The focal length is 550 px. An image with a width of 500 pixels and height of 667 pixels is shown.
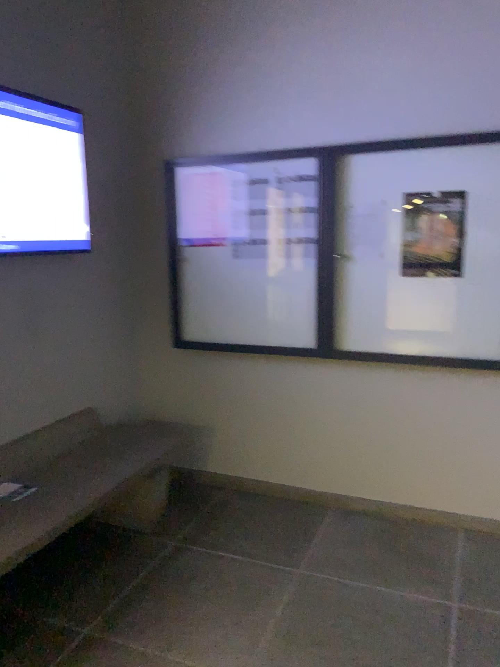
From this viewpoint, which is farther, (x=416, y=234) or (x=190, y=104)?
(x=190, y=104)

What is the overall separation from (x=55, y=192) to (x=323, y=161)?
1.37 m

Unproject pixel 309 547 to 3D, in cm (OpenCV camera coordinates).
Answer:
(30, 110, 276)

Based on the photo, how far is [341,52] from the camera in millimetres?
2830

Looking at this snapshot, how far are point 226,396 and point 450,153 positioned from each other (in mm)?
1836

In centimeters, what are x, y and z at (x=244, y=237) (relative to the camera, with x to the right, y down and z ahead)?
(-2, -51, 319)

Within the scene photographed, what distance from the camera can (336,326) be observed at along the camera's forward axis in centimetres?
306

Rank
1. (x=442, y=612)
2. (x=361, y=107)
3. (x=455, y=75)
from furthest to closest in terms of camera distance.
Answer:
(x=361, y=107) → (x=455, y=75) → (x=442, y=612)

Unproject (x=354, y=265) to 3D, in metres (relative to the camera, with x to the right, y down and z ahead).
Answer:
(0.56, -0.32, 2.97)

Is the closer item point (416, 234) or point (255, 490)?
point (416, 234)

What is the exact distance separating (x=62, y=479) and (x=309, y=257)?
1.69 metres

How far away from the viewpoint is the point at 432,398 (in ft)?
9.55

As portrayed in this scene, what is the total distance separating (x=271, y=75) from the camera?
118 inches

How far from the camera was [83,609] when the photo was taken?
2.31 metres

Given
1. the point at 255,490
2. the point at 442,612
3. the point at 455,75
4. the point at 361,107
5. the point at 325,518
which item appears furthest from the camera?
the point at 255,490

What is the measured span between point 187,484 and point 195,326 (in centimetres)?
99

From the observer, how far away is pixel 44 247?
2.63m

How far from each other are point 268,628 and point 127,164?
259cm

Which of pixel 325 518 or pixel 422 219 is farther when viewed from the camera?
pixel 325 518

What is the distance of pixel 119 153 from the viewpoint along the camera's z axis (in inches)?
129

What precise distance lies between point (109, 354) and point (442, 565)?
2095 millimetres

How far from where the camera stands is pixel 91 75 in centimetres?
300

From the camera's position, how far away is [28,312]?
265 centimetres
